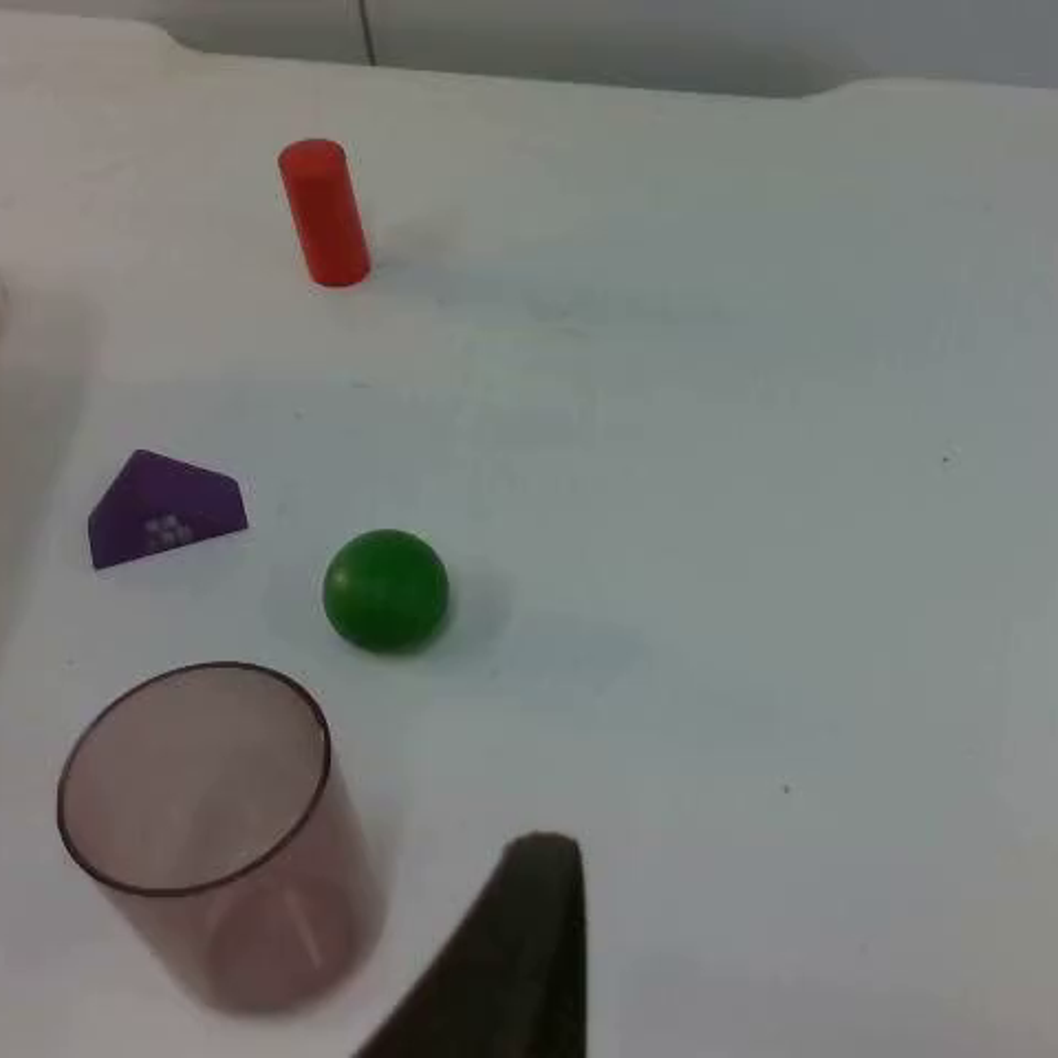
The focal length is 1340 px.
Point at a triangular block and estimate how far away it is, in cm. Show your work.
Position in the image: (166, 508)
Edges: (145, 450), (173, 550)
Size in the image = √((173 − 145)² + (550 − 450)²) = 104 px
Physical size ≈ 4.0 cm
Distance = focal length × physical size / size in the image = 1340 × 4.0 / 104 = 51.5 cm
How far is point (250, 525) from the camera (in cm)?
53.5
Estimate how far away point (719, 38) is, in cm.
75.8
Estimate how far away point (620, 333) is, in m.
0.609
